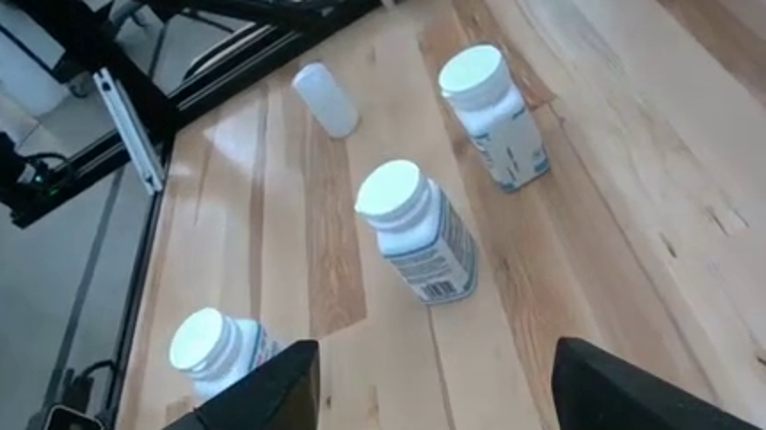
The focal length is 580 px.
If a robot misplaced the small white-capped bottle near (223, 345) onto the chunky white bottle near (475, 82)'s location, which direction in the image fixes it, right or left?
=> left
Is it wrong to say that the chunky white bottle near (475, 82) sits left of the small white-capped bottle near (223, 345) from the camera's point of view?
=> yes
